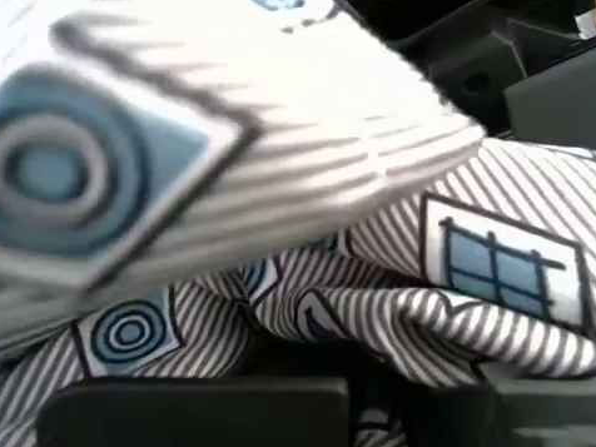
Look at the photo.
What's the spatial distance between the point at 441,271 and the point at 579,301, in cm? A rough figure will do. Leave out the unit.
2

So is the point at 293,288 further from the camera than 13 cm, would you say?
No

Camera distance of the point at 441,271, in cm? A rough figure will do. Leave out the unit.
7

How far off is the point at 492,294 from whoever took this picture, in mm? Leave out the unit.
67

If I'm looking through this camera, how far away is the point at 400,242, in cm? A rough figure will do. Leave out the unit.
7

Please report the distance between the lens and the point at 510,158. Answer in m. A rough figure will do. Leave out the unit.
0.07

